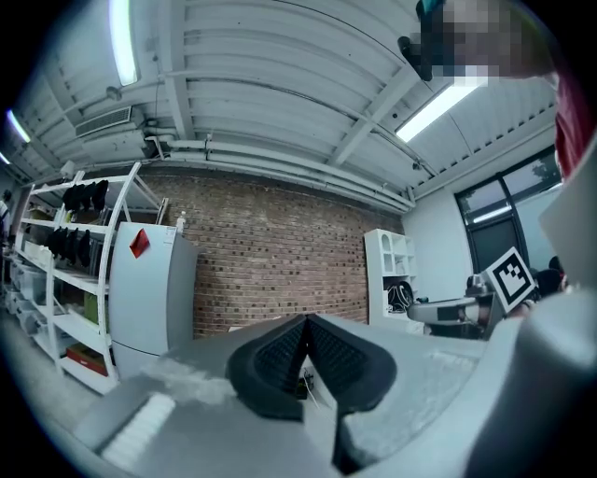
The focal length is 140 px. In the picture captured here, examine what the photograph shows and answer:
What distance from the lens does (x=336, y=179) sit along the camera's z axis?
5.666 feet

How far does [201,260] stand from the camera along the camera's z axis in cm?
122.4

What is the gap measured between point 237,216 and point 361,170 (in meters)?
1.918

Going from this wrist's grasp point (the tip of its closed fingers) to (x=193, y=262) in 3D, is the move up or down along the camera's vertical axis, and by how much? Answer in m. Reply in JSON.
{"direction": "down", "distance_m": 0.152}

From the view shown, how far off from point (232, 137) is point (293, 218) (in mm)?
1307

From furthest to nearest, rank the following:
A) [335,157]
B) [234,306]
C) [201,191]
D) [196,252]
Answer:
1. [335,157]
2. [201,191]
3. [234,306]
4. [196,252]

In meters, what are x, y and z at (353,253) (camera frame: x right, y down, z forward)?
(0.719, 0.188, 1.844)

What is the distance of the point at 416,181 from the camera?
2.025 meters

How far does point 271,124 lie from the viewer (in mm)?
1327

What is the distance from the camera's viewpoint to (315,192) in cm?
190.5

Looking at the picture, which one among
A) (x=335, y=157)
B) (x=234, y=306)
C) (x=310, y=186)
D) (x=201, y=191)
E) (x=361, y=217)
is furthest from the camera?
(x=361, y=217)

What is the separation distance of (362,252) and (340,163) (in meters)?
1.246

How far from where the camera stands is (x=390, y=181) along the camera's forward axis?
2.136 meters

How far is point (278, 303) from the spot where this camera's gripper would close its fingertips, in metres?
1.417

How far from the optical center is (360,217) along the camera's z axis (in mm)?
2071

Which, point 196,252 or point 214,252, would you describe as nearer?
point 196,252

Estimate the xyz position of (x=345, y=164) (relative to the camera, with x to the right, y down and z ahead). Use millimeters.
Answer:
(670, -1111, 1887)

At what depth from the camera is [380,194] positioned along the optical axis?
77.37 inches

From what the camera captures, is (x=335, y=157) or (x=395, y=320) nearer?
(x=395, y=320)

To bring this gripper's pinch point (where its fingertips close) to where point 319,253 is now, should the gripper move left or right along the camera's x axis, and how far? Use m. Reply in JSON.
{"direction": "right", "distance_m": 0.223}

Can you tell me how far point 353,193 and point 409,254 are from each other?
1.315m

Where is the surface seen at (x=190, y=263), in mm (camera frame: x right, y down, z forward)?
(-927, 204, 1009)

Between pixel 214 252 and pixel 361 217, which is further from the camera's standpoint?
pixel 361 217

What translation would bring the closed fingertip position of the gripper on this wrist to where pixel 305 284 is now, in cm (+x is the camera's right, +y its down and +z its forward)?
(5.0, 44.1, 140.7)

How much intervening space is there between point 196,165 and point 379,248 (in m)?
2.541

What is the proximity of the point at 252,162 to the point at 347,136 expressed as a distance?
3.738ft

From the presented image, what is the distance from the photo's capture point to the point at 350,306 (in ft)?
5.327
